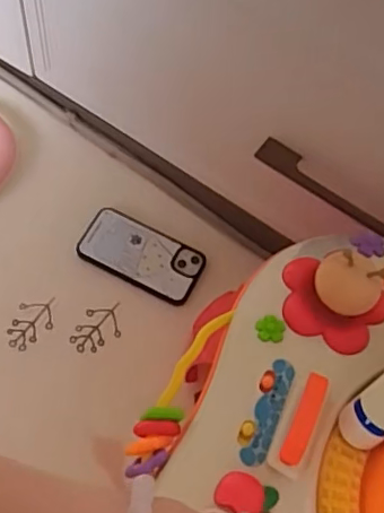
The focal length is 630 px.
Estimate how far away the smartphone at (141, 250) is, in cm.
76.9
